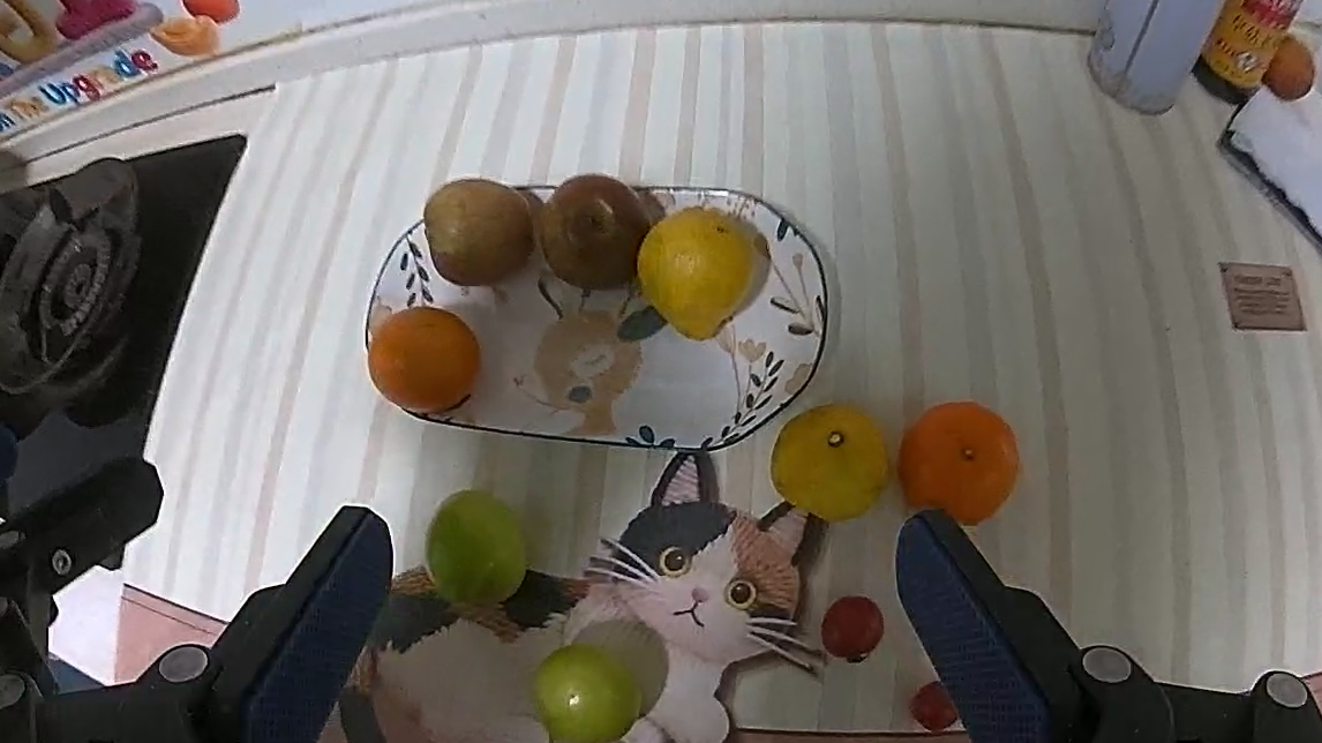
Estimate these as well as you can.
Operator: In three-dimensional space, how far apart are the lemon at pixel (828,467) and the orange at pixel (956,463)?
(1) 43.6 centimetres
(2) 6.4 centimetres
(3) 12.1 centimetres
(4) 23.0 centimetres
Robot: 2
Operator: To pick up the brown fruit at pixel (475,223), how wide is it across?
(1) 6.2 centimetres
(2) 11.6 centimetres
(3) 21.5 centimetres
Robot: 1
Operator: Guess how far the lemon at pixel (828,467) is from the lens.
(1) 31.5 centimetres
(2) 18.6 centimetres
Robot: 1
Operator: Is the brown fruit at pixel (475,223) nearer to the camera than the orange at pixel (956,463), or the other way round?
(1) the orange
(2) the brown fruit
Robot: 1
